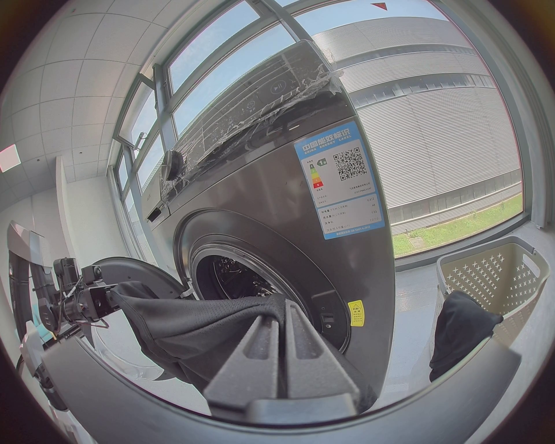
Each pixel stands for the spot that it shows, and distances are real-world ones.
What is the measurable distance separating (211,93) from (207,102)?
90mm

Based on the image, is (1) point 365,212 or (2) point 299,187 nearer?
(1) point 365,212

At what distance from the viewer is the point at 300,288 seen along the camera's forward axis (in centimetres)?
21.2

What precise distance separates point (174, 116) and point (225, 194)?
1884mm

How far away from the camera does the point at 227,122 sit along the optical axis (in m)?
0.165

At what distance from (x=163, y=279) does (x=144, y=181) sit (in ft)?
8.311

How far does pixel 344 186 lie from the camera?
0.139 m

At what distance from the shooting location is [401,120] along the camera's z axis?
0.576m

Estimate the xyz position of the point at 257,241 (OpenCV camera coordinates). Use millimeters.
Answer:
(-30, 30, 219)

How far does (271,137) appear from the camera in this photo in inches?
6.00

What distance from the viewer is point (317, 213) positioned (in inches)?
6.27

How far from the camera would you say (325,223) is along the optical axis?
0.521ft

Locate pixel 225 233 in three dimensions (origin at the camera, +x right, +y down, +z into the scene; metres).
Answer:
(-0.091, 0.021, 0.248)

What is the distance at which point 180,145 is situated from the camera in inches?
8.88

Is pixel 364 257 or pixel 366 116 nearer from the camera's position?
pixel 364 257

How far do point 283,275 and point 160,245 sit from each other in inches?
16.16

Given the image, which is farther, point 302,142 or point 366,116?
point 366,116
